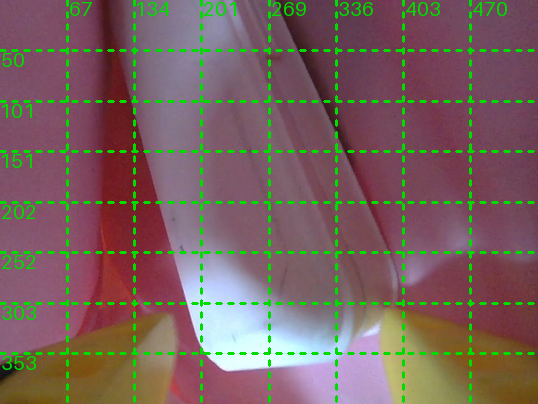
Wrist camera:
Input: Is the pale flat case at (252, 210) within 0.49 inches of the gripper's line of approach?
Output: No
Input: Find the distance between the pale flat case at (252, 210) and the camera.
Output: It's 4.0 inches away.
